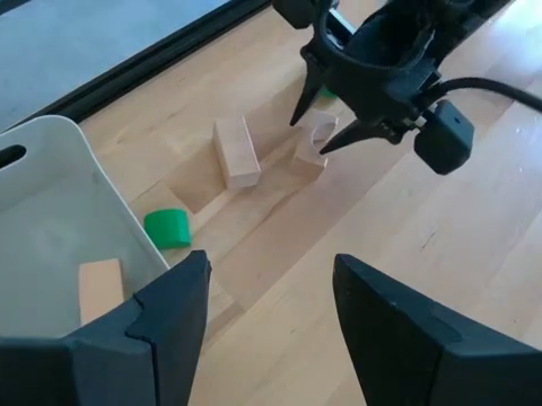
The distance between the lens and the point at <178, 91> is 0.384 m.
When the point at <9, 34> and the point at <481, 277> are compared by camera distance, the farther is the point at <9, 34>.
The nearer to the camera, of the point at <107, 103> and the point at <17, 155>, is the point at <17, 155>.
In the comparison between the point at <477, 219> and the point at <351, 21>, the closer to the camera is the point at <477, 219>.
